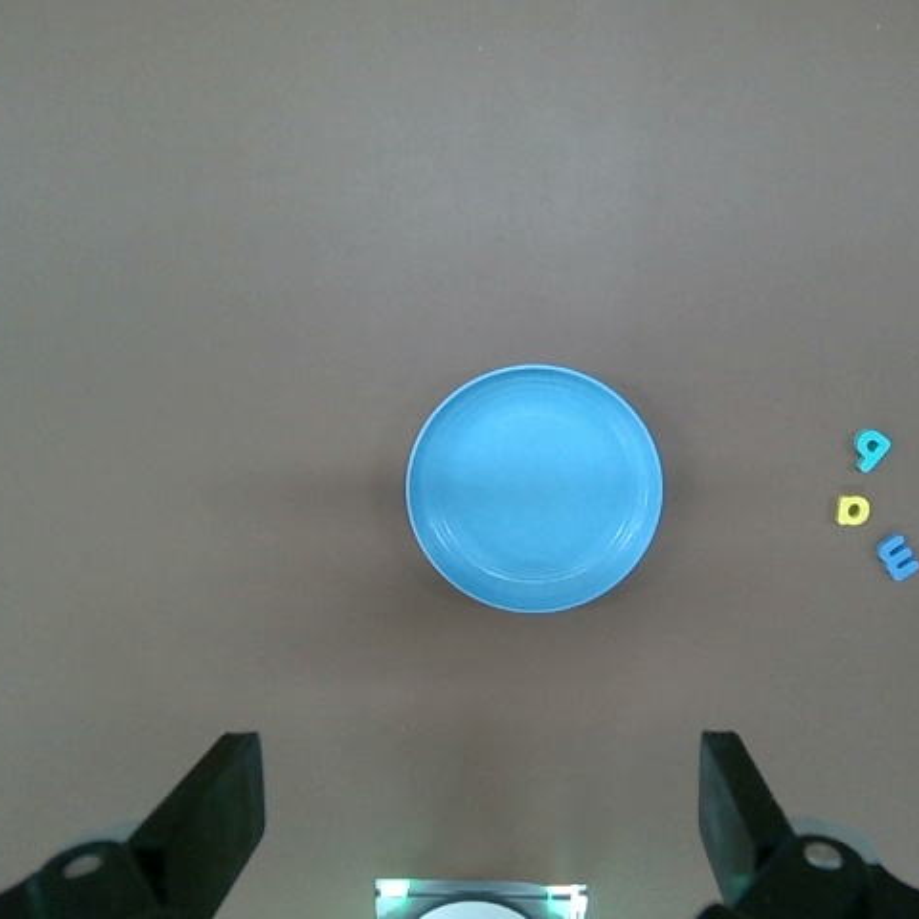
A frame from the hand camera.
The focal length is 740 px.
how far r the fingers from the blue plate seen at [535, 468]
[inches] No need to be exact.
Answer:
17 in
